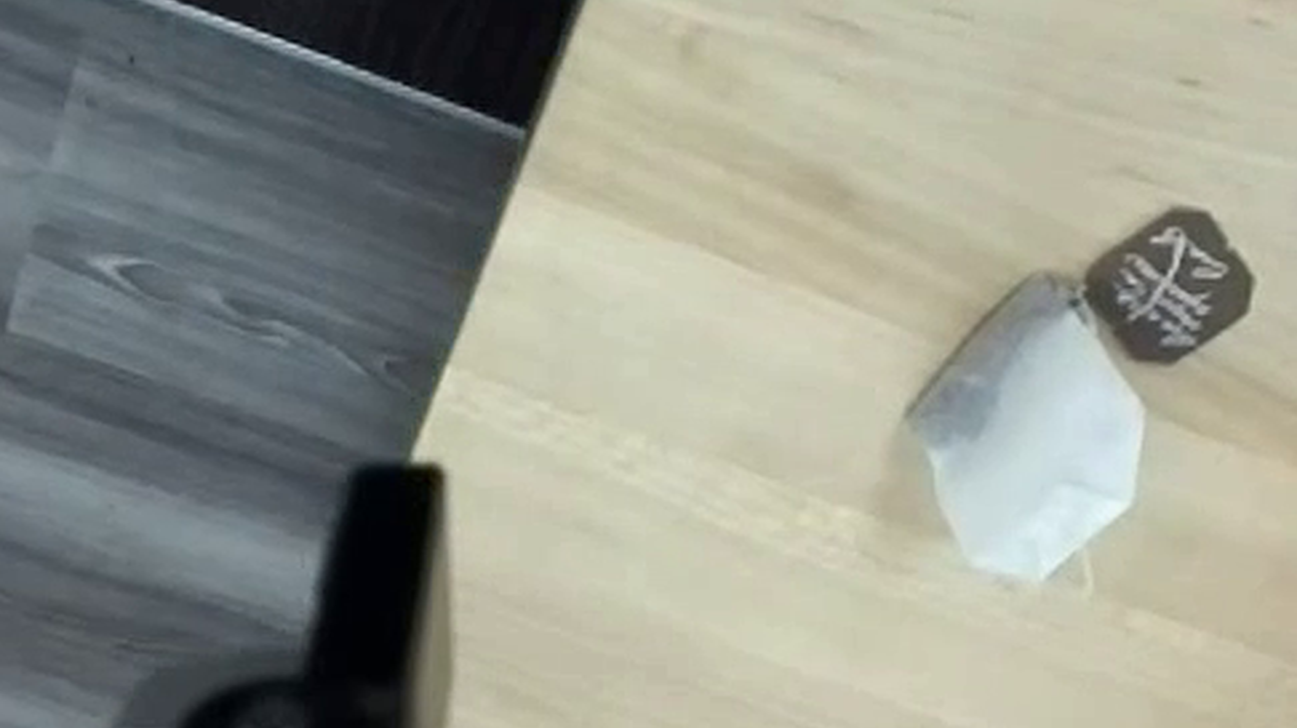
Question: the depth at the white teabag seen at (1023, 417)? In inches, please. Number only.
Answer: 14.3

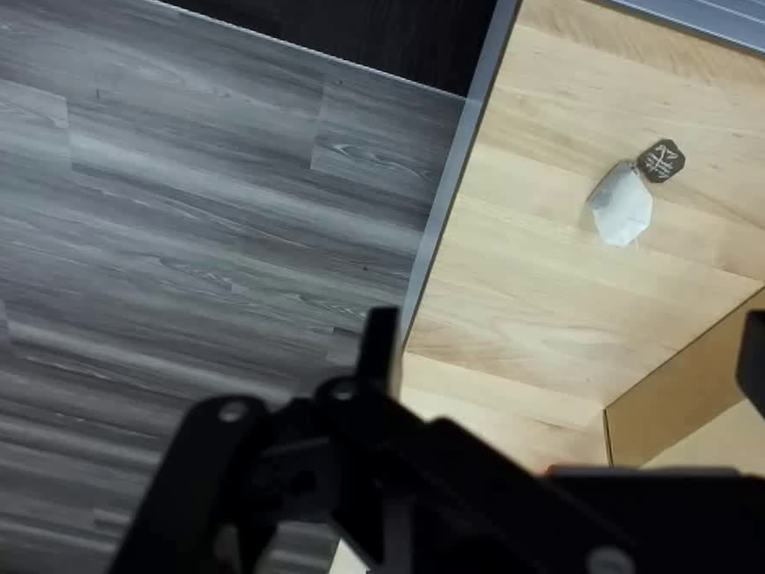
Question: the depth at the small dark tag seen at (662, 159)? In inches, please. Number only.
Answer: 17.2

